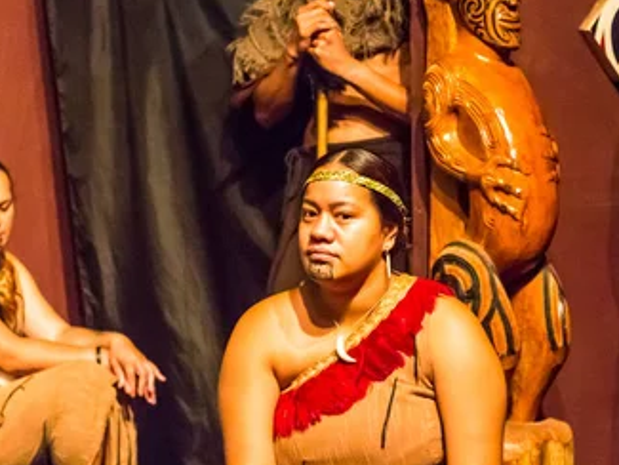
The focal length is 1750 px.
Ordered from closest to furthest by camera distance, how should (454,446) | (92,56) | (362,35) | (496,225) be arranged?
1. (454,446)
2. (496,225)
3. (362,35)
4. (92,56)

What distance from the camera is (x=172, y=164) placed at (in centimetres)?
521

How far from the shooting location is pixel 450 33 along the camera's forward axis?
3.95 meters

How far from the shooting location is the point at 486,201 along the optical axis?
381 cm

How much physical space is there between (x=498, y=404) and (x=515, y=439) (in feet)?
2.33

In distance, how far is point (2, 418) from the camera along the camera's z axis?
4668 millimetres

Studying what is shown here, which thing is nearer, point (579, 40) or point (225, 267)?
point (579, 40)

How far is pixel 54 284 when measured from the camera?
221 inches

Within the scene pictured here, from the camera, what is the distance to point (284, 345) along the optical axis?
317 centimetres

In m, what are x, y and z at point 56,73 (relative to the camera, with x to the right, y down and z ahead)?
(-0.78, -0.49, 5.43)

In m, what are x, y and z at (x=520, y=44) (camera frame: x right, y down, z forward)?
(0.50, -0.44, 4.08)

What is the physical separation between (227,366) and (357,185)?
40 cm

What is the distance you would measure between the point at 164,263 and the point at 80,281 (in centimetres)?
34

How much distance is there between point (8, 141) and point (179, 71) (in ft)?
2.34

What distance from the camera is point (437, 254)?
13.0 ft

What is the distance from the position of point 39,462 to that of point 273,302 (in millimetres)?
1743

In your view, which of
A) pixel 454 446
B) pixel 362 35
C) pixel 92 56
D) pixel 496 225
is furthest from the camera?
pixel 92 56

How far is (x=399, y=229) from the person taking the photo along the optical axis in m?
3.22

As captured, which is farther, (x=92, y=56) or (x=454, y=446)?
(x=92, y=56)

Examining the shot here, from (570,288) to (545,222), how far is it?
424mm

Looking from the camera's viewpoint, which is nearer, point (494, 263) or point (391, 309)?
point (391, 309)

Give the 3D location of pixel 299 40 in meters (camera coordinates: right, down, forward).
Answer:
(-0.02, -0.48, 4.41)

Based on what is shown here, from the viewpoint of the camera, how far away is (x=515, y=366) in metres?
3.87
